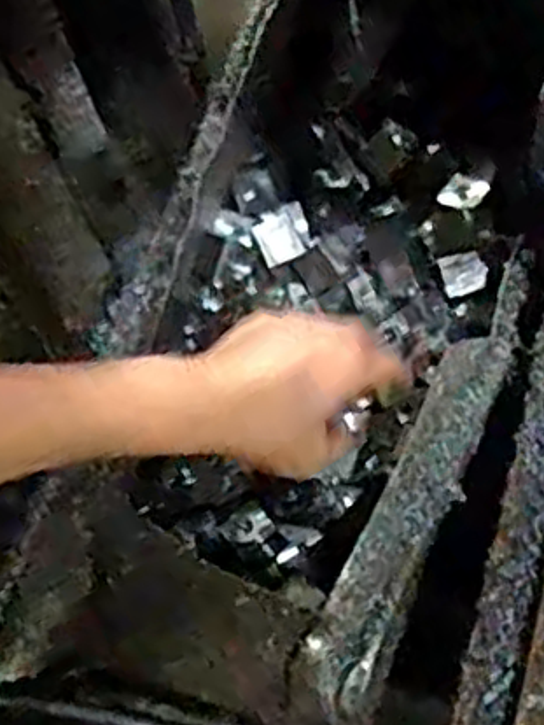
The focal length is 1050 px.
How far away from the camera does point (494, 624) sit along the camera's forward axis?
52.4 cm

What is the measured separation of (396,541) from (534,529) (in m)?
0.082

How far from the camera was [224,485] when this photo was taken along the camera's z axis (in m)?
0.664

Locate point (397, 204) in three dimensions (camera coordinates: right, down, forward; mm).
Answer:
(88, -110, 729)

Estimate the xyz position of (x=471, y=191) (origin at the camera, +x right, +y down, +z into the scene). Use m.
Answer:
(0.139, -0.119, 0.726)

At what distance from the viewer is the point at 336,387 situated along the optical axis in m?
0.495

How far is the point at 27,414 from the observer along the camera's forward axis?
1.433ft

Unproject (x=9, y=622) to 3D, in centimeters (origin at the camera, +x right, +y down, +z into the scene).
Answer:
(-12.9, 13.0, 53.7)

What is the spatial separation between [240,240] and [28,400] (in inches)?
10.58

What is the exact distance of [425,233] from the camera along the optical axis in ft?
2.389

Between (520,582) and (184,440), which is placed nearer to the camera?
(184,440)

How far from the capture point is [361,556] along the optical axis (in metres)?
0.513

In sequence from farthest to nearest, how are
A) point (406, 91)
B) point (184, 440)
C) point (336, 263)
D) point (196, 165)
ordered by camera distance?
1. point (406, 91)
2. point (336, 263)
3. point (196, 165)
4. point (184, 440)

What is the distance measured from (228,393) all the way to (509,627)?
0.193 m

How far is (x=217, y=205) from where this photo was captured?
2.289 ft

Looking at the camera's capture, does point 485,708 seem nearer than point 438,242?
Yes

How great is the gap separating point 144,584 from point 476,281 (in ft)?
0.952

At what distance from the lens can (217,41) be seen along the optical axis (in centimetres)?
65.1

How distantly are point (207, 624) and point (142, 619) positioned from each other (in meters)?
0.039

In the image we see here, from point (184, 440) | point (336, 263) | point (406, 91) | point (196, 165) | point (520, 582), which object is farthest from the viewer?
point (406, 91)

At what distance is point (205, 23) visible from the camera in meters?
0.637

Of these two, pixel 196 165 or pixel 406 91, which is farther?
pixel 406 91

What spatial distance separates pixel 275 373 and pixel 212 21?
0.255 metres
